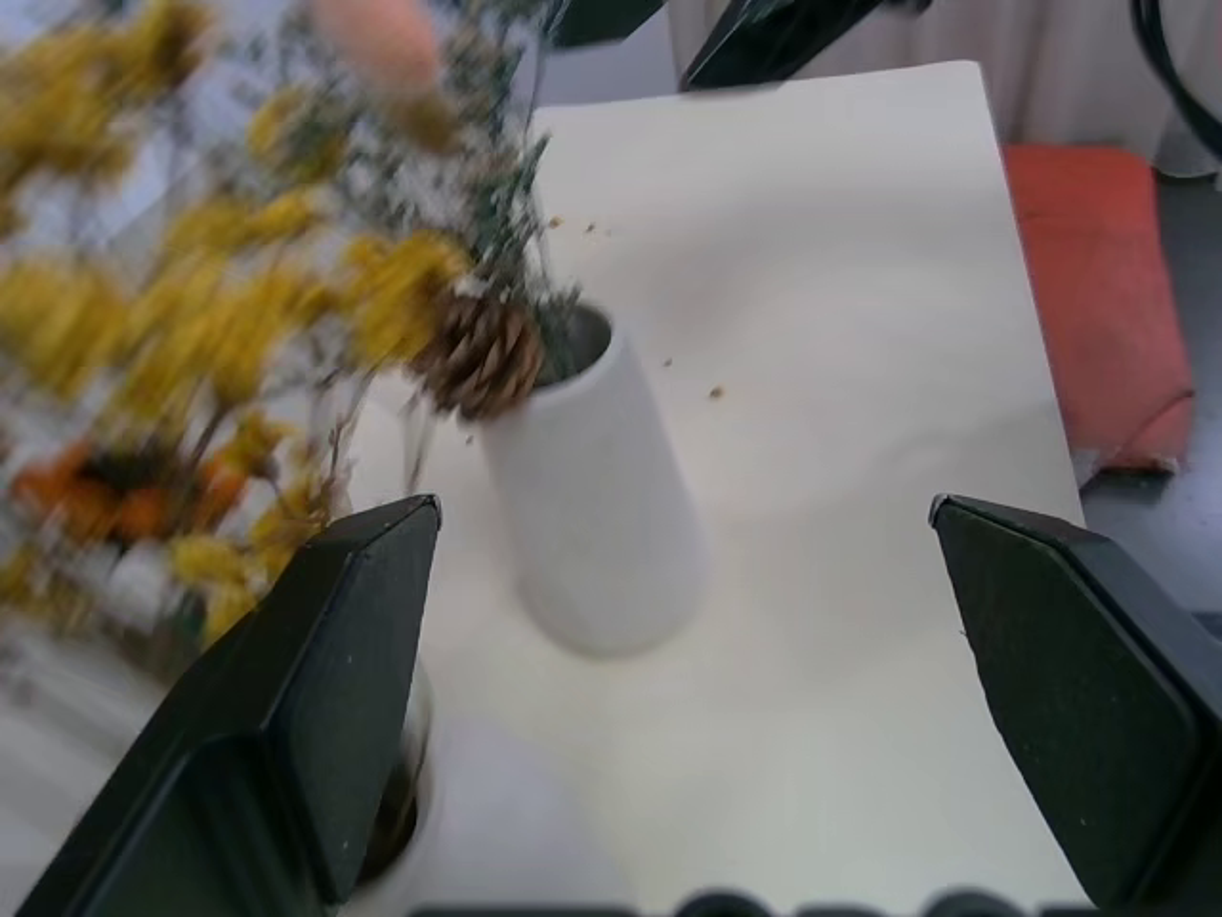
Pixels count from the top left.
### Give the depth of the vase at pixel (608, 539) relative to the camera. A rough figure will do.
The range from the camera to the vase at pixel (608, 539) is 27 cm.

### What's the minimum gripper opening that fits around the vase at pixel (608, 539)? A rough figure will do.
The width of the vase at pixel (608, 539) is 7 cm.

